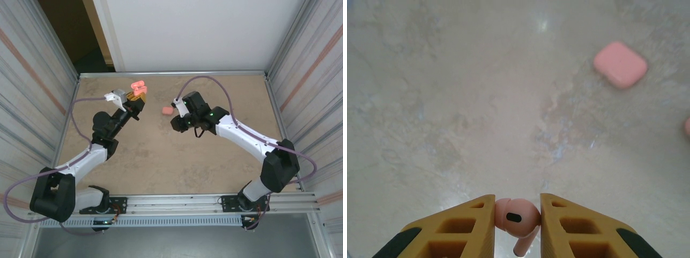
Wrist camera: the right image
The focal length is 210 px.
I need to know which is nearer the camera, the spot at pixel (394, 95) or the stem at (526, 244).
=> stem at (526, 244)
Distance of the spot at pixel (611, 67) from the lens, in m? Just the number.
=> 0.260
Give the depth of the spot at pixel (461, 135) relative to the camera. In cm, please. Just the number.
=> 30.8
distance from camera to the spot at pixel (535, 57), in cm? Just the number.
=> 31.0
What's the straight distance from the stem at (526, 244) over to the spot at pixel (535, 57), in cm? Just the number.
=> 26.5
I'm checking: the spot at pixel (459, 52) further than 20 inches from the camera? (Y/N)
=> N
